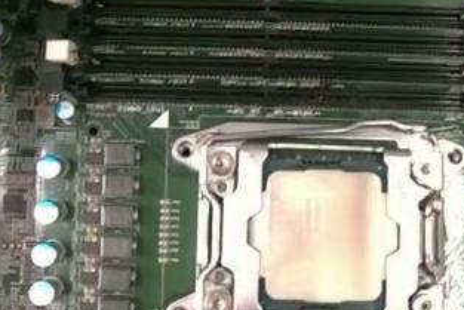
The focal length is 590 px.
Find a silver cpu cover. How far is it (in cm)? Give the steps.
Location: (331, 229)
Edges: (199, 235), (445, 235)
Apparent size = 445 - 199 = 246 px
Real size: about 8.3 cm
Distance = focal length * real size / apparent size = 590 * 8.3 / 246 = 19.9 cm
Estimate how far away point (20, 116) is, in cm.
20.2
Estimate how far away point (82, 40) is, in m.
0.20
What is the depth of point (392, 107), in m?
0.20
